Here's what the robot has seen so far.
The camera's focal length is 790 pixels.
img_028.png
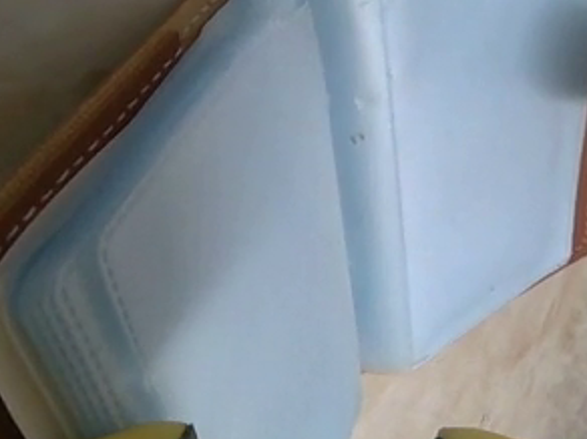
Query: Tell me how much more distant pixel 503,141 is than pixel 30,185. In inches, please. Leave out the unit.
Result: 2.6
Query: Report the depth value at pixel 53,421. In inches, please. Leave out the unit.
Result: 3.5
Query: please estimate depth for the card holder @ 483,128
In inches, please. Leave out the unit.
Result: 5.8
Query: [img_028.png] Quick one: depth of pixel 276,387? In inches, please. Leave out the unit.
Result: 5.1
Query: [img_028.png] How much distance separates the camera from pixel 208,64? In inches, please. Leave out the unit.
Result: 4.0
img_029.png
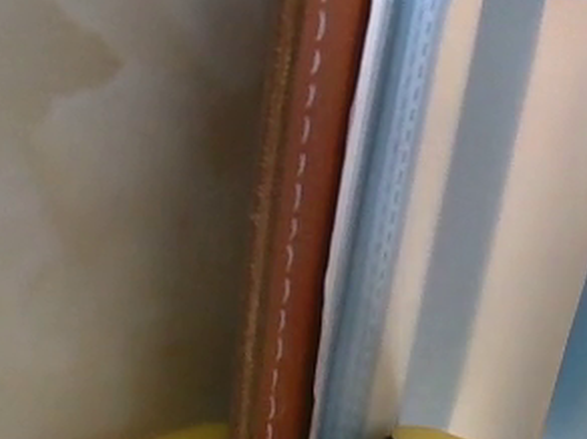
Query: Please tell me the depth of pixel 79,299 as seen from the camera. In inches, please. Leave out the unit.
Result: 3.1
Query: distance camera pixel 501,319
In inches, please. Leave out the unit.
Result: 4.3
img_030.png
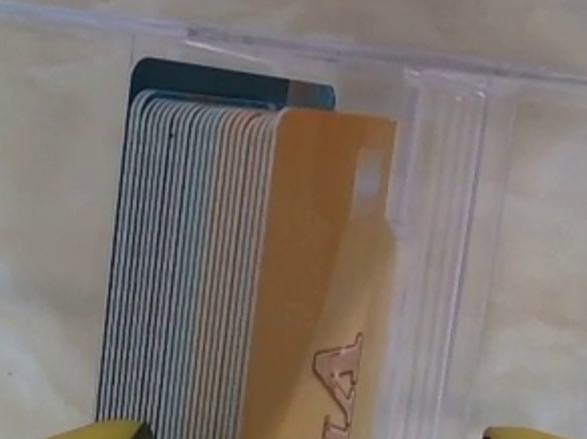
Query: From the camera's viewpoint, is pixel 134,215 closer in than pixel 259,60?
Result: yep
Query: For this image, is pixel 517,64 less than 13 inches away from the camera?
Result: yep
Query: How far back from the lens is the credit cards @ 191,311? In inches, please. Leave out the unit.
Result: 3.7
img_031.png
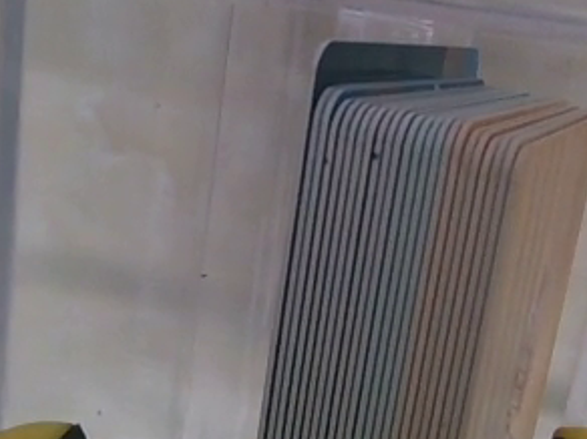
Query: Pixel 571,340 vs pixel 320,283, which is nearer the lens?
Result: pixel 320,283
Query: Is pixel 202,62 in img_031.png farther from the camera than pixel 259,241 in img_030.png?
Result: yep
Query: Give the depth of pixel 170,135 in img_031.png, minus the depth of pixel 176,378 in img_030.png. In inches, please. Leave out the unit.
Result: 2.0
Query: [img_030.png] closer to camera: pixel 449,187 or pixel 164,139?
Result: pixel 164,139
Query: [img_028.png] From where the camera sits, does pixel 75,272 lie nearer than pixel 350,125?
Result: yep
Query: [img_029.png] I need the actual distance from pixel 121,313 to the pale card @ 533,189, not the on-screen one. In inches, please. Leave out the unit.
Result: 2.1
